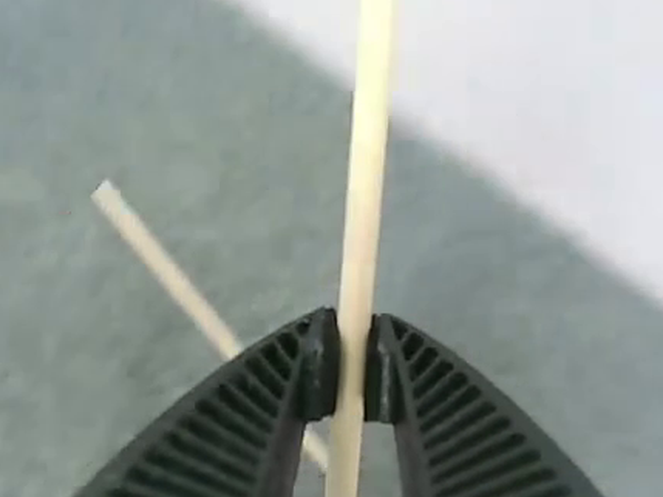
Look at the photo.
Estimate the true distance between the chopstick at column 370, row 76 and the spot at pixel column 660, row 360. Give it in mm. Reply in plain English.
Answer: Taking depth into account, the chopstick at column 370, row 76 and the spot at pixel column 660, row 360 are 417 mm apart.
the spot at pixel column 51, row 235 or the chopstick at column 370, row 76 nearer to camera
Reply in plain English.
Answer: In this photo, of the spot at pixel column 51, row 235 and the chopstick at column 370, row 76, the one closer to the camera is the chopstick at column 370, row 76.
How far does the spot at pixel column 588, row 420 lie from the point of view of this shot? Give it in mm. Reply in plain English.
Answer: Looking through the camera, the spot at pixel column 588, row 420 is about 422 mm away.
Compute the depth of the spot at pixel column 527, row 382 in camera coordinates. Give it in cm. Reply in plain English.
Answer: The range from the camera to the spot at pixel column 527, row 382 is 41.4 cm.
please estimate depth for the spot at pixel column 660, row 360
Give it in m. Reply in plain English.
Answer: The spot at pixel column 660, row 360 has a depth from the camera of 0.462 m.
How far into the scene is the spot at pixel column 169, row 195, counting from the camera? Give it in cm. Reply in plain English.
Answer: The camera is separated from the spot at pixel column 169, row 195 by 36.4 cm.
